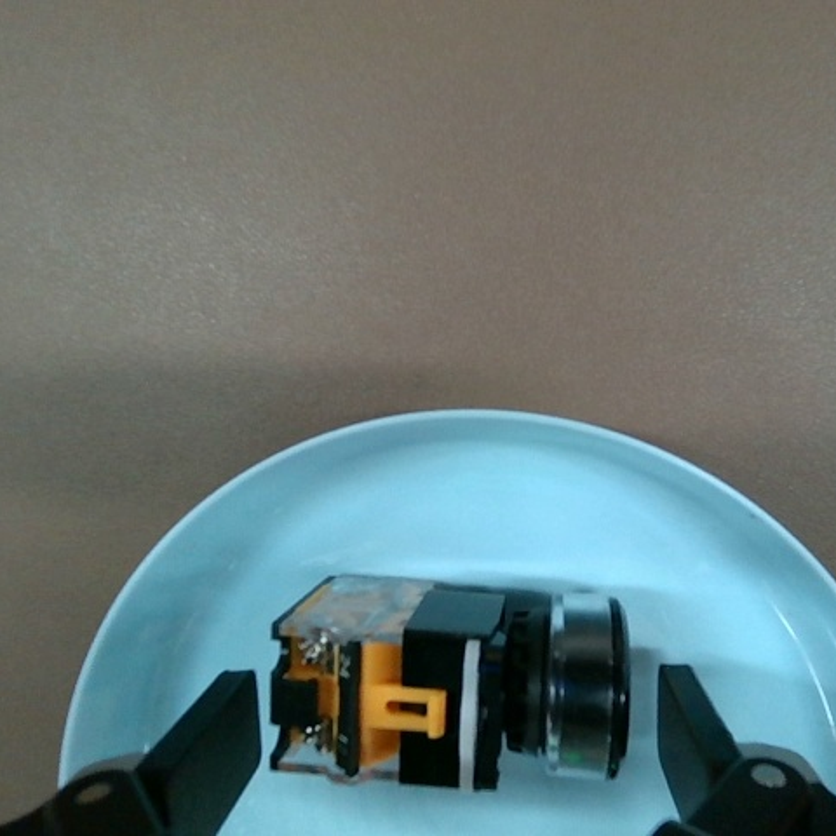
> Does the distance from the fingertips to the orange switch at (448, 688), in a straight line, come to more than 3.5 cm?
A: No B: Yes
B
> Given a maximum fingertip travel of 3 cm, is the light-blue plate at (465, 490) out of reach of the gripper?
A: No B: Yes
B
